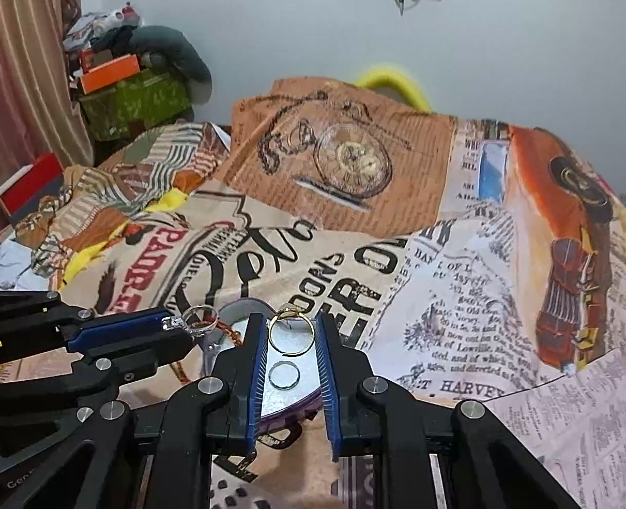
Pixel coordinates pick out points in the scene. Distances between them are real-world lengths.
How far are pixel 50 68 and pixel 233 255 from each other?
1702 millimetres

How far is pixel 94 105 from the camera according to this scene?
3.838 feet

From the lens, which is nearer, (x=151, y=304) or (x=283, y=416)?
(x=283, y=416)

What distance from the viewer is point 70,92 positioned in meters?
1.134

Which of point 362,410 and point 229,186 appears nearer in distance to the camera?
point 362,410

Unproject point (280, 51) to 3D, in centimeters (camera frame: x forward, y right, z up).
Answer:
(119.6, -12.6, 88.7)

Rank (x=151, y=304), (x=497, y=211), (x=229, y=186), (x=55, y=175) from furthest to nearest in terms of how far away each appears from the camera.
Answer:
(x=55, y=175) > (x=229, y=186) > (x=497, y=211) > (x=151, y=304)

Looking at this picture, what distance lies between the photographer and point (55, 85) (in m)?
1.057

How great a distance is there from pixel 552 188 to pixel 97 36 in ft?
5.852

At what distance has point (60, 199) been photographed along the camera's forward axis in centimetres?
69.6

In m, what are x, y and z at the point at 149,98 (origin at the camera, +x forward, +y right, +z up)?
(1.238, -0.763, 0.740)

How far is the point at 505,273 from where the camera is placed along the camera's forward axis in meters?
0.291

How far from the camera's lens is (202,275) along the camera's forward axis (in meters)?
0.285

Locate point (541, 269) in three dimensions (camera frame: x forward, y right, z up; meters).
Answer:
(0.301, 0.266, -0.019)

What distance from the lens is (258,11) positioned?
1078 mm

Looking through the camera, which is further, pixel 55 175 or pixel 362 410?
pixel 55 175

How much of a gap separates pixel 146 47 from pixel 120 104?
290 mm

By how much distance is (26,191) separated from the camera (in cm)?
74.7

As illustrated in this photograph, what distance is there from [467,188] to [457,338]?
34.8 cm

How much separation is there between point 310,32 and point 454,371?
1334 millimetres

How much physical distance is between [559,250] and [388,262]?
0.892 ft

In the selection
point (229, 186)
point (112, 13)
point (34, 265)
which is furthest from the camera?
point (112, 13)

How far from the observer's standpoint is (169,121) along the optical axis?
141.1cm
